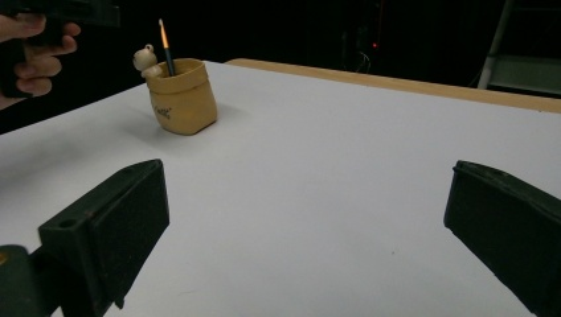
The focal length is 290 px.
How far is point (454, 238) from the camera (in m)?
0.191
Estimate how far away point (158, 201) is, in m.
0.080
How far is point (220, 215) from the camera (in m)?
0.236
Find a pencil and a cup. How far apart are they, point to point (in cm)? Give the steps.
Pencil: at (170, 69), depth ≈ 35.9 cm
Cup: at (181, 97), depth ≈ 33.5 cm
Offset in the image plane ≈ 4.7 cm
Depth offset = 35.9 − 33.5 = 2.4 cm
Straight-line distance = √(offset in the image plane² + depth offset²) = √(4.7² + 2.4²) = 5.3 cm
